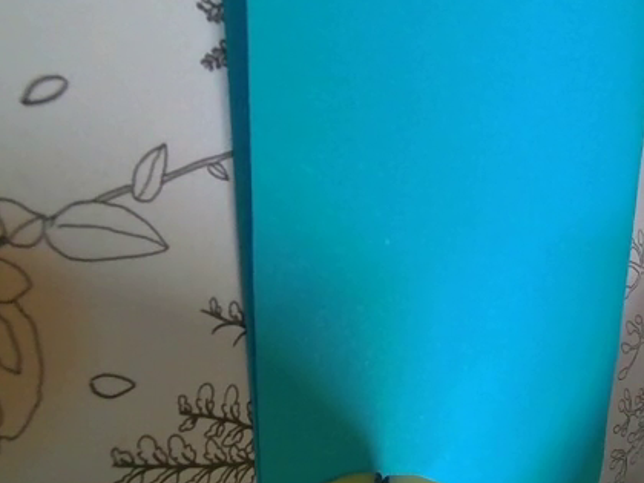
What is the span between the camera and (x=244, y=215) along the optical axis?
0.072 meters

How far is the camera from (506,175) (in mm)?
99

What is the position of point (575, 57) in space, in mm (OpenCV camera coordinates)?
(46, -33, 106)

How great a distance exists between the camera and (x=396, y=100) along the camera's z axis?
0.268 feet

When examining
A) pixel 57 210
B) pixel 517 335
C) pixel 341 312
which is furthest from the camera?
pixel 517 335

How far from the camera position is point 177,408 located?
69 millimetres

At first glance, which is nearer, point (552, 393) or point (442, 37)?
point (442, 37)

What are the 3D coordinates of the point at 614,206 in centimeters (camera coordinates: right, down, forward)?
(6.4, -0.8, 12.6)

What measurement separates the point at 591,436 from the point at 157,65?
0.125 m

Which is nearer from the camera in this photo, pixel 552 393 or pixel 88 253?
pixel 88 253

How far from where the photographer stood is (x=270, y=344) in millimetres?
76

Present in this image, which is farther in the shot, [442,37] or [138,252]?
[442,37]

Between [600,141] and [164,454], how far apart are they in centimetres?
9.9

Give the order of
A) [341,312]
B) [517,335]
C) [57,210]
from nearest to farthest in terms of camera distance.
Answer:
1. [57,210]
2. [341,312]
3. [517,335]

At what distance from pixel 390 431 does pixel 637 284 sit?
0.093 metres

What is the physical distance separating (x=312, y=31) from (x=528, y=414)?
0.084m

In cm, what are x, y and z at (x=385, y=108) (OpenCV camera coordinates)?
(0.9, -1.8, 8.1)

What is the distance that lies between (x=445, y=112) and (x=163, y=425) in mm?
57

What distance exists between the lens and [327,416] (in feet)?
0.270

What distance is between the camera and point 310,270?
0.077 m

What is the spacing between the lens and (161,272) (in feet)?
0.218

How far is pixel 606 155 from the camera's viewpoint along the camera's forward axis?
4.75 inches
